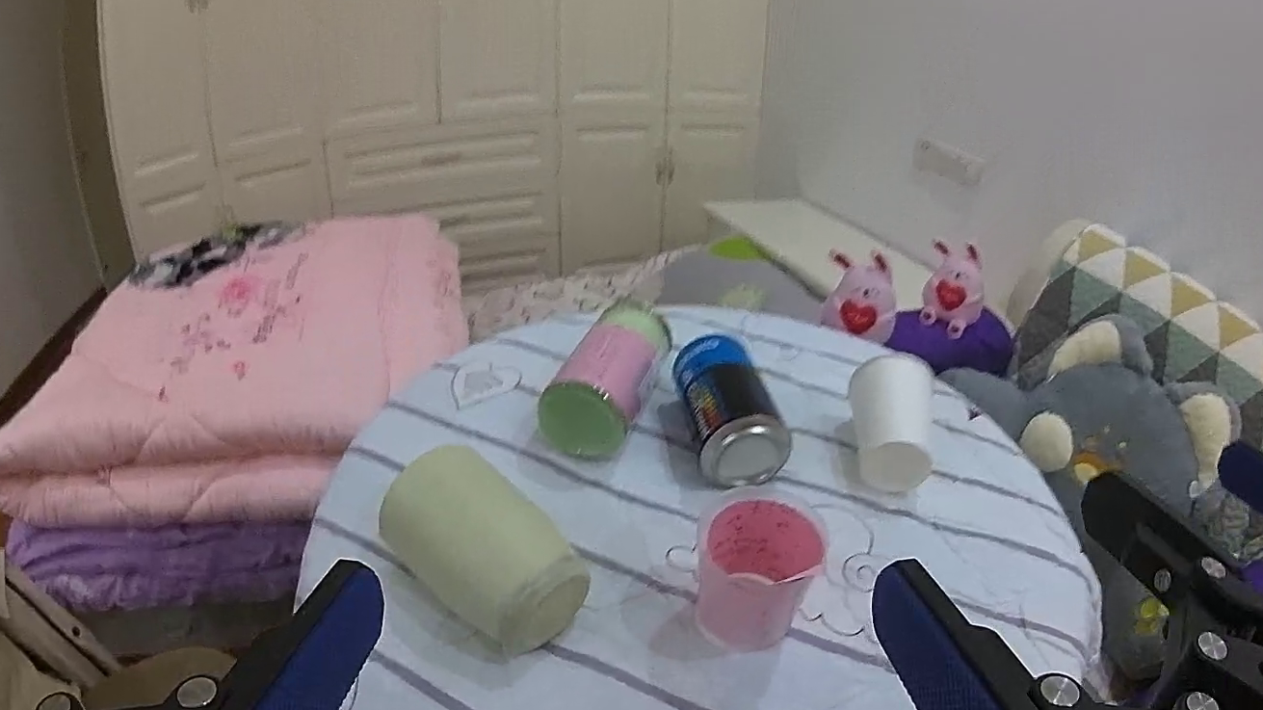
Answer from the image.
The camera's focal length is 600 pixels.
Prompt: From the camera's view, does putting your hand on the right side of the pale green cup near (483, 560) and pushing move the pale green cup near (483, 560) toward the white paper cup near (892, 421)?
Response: no

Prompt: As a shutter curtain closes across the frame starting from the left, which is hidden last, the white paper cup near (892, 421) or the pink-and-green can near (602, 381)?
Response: the white paper cup

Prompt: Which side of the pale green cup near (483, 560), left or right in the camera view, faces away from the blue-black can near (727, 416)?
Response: left

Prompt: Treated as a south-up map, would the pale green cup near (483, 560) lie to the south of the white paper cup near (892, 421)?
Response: no

